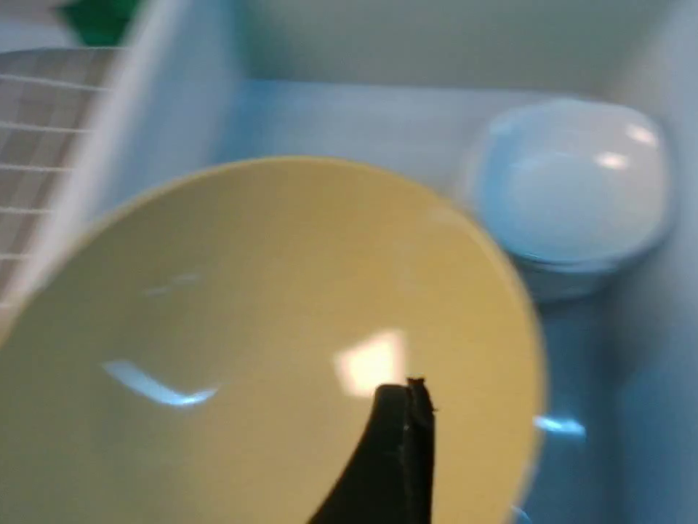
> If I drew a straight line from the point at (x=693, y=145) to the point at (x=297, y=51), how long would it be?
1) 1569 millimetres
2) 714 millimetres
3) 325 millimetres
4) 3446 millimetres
3) 325 millimetres
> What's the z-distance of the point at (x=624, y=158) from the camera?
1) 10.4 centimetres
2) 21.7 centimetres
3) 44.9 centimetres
3) 44.9 centimetres
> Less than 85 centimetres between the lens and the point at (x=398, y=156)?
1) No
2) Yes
2) Yes
